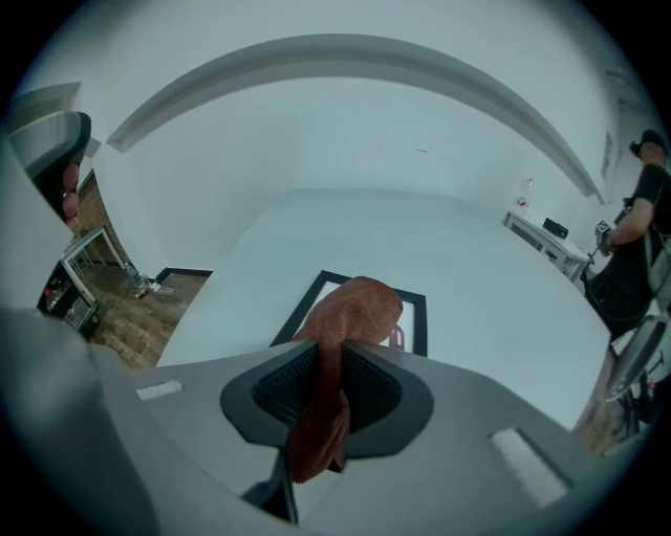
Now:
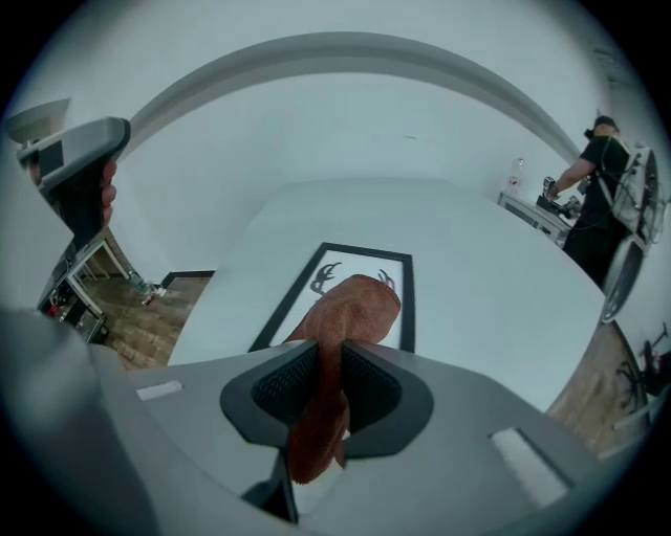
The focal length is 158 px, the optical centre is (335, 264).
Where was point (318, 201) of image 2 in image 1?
[321, 213]
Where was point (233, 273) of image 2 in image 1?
[218, 298]
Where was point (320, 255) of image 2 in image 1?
[318, 288]
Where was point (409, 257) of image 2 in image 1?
[422, 295]
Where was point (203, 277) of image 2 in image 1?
[200, 277]
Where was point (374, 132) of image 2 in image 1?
[386, 142]
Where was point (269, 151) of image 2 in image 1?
[275, 153]
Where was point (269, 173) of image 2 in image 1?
[273, 176]
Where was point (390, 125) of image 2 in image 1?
[403, 136]
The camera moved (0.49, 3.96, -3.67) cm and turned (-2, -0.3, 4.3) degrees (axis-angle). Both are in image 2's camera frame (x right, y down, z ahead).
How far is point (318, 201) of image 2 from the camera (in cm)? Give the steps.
Match in image 1: (321, 213)
Lens distortion: small
Corrected for the turn = (321, 213) rotated by (2, 0.3, -4.3) degrees = (318, 208)
Parallax in y = 208 - 201 = 7 px, too small to triangulate
Estimated depth ~ 47.8 cm
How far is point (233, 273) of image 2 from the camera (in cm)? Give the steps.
Match in image 1: (218, 298)
Lens distortion: too large to triangulate
Estimated depth ~ 23.8 cm
